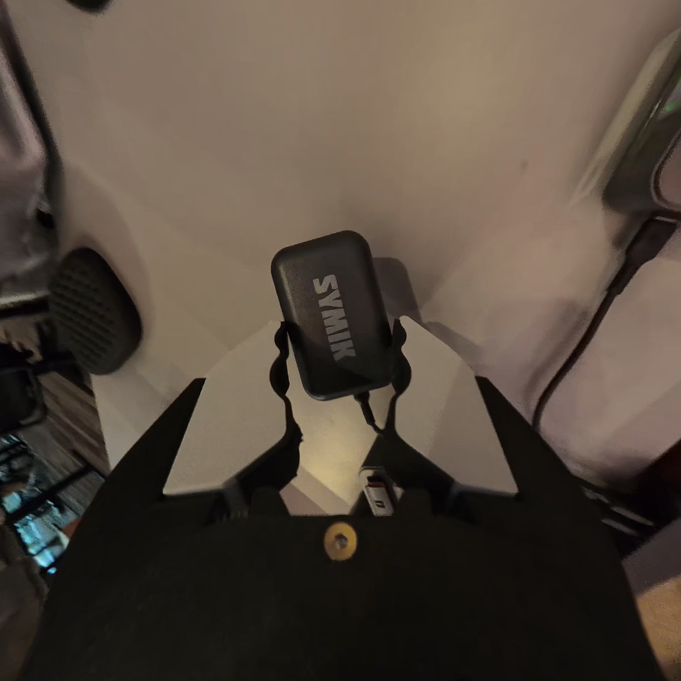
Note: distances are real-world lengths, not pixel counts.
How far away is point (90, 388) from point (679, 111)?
287.8cm

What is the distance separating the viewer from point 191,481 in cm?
6.3

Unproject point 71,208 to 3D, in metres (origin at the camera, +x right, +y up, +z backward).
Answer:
(-0.299, 0.146, -0.317)

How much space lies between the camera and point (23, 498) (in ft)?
14.194

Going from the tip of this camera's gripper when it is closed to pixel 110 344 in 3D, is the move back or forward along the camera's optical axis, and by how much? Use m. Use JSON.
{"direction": "forward", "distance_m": 0.205}

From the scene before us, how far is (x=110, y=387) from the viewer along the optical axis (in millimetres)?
437

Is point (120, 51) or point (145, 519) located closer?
point (145, 519)

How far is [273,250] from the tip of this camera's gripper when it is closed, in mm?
109

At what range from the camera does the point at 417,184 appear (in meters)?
0.161

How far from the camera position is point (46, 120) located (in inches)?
11.07

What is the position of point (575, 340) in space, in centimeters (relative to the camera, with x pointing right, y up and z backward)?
(12.6, 0.0, -15.4)

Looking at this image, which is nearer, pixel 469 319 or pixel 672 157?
pixel 672 157

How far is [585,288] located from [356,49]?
6.77 inches

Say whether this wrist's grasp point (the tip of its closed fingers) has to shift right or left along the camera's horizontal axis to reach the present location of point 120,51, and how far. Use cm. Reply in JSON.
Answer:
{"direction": "left", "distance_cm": 16.7}

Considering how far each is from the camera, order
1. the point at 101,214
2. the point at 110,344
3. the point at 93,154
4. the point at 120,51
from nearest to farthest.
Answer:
the point at 120,51 < the point at 93,154 < the point at 101,214 < the point at 110,344

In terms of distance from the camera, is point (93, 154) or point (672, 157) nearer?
point (672, 157)

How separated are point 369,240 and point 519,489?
15.7 centimetres

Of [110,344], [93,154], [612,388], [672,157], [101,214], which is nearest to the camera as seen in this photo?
[672,157]

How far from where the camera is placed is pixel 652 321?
0.137m

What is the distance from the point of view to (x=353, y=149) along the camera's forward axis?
6.65 inches

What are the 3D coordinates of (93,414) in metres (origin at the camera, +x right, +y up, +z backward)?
(-2.021, -0.602, -2.337)

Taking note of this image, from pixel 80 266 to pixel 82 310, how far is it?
0.204ft

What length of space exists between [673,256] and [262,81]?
9.34 inches

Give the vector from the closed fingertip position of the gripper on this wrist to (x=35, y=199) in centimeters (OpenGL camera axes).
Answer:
(-32.6, 14.2, -16.1)

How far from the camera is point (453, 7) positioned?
12.9 cm

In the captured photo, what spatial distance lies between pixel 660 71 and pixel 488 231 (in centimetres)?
7.7

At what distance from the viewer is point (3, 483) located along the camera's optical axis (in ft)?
12.815
